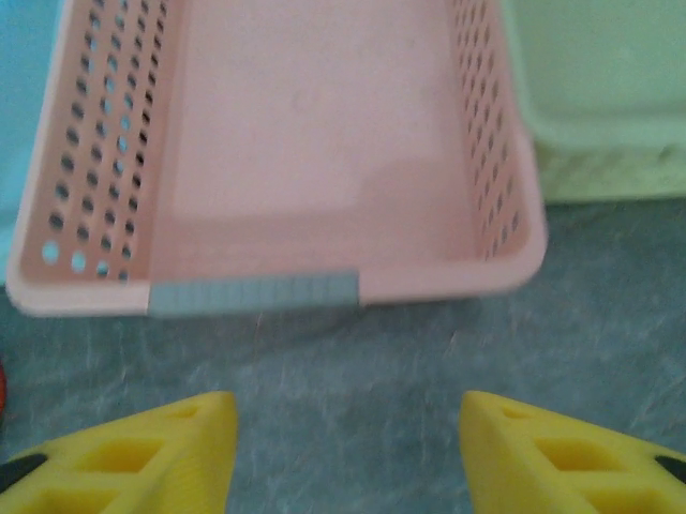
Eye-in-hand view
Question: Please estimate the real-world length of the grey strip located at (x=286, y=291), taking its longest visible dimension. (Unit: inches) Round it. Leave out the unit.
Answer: 3

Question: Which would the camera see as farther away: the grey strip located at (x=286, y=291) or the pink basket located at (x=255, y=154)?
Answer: pink basket

